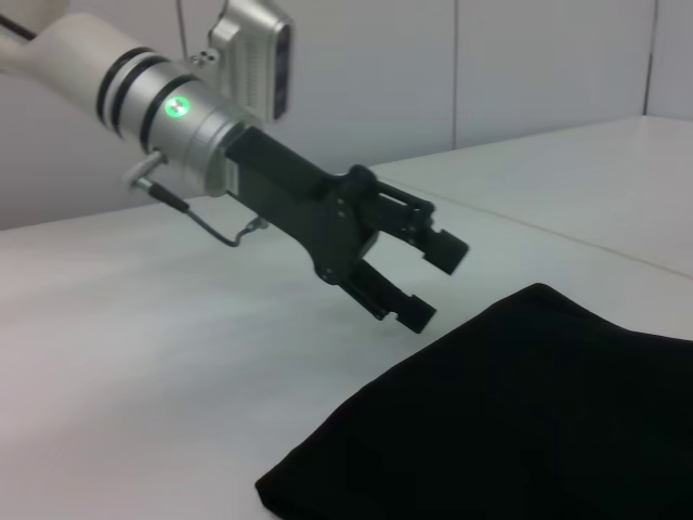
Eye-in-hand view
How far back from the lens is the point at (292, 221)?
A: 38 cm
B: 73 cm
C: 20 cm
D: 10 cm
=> A
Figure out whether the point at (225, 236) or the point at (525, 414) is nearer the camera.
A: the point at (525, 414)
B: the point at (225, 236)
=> A
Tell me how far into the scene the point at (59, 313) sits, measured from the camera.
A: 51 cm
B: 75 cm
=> A
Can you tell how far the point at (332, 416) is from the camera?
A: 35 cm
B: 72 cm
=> A
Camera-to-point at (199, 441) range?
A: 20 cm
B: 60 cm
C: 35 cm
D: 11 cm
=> C
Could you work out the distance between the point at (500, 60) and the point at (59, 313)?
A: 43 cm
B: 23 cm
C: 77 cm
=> C
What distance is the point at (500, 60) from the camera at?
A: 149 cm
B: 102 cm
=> B
